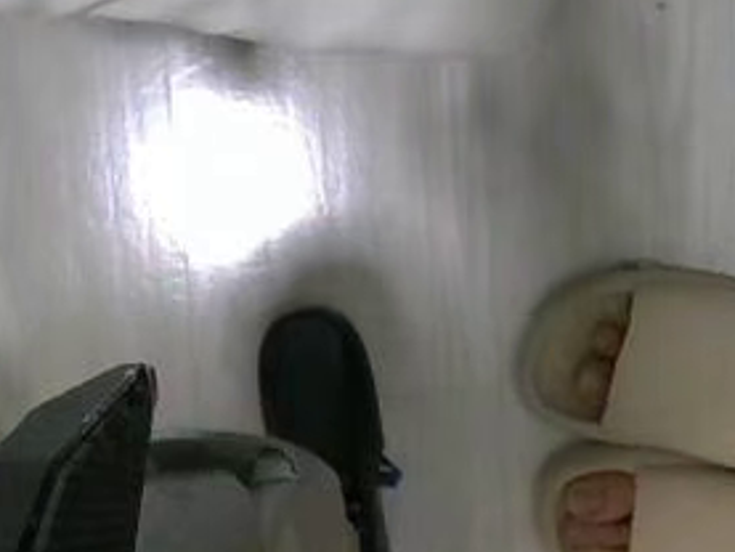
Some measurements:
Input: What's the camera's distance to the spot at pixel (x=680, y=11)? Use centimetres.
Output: 62.8cm.
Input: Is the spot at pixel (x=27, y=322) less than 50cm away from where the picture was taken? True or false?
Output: False.
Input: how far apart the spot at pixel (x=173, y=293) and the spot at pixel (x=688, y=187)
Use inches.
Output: 12.4in.
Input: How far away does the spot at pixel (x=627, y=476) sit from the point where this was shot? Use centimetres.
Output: 63.1cm.
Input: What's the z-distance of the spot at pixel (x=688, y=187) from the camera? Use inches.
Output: 25.4in.
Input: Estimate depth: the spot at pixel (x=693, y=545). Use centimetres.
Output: 60.2cm.
